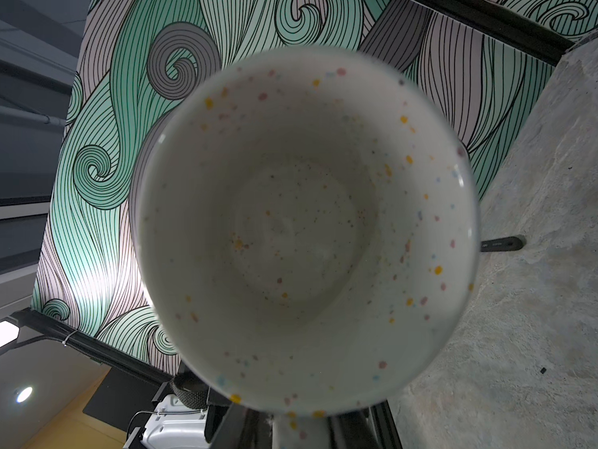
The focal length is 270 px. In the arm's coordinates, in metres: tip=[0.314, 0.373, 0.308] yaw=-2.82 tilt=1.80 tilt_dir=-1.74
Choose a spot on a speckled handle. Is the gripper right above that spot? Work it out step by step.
Speckled handle: pixel (287, 443)
Spot straight below the gripper: right of the image
Offset right in the image ≈ -0.006 m
Offset up in the image ≈ -0.016 m
Image right, in the arm's axes = (cos(yaw), sin(yaw)) = (cos(-2.82), sin(-2.82)) = (-0.949, -0.316)
Image up, in the arm's axes = (-sin(yaw), cos(yaw)) = (0.316, -0.949)
Move = offset right × image right + offset up × image up = -0.006 × (-0.949, -0.316) + (-0.016) × (0.316, -0.949) = (0.001, 0.017) m
New position = tip + move = (0.314, 0.373) + (0.001, 0.017) = (0.315, 0.390) m
Distance to move = √(0.001² + 0.017²) = 0.017 m
Lined up (within 0.02 m)? 0.017 < 0.02, so yes
